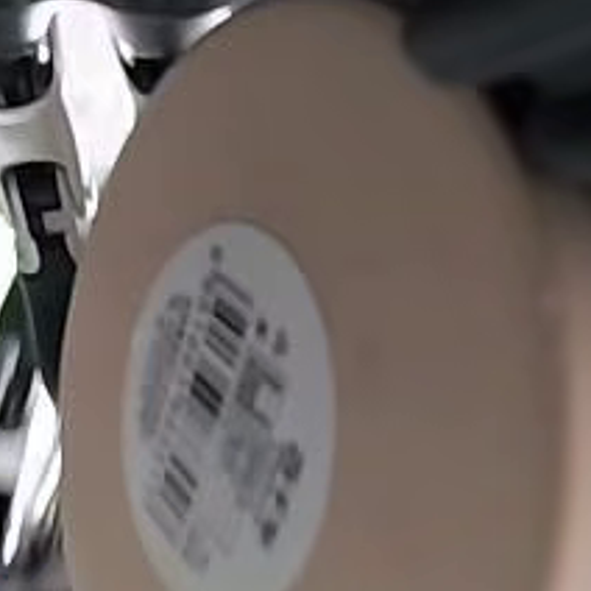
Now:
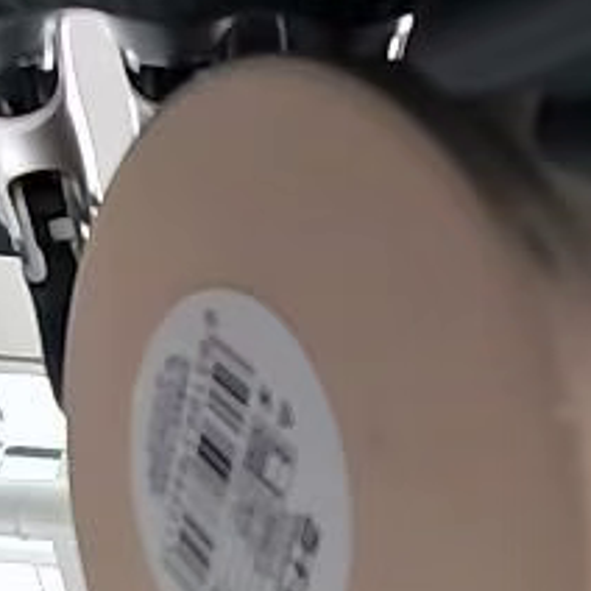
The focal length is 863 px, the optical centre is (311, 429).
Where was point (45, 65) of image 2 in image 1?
on the gripper
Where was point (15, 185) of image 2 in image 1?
on the gripper
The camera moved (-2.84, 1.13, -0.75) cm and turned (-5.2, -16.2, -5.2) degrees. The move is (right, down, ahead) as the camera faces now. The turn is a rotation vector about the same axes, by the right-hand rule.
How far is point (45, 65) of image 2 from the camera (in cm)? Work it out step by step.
Match in image 1: it moves with the camera, so can't triangulate
Estimated depth ~ 10.9 cm
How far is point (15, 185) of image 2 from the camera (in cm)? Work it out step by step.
Match in image 1: it moves with the camera, so can't triangulate
Estimated depth ~ 13.7 cm
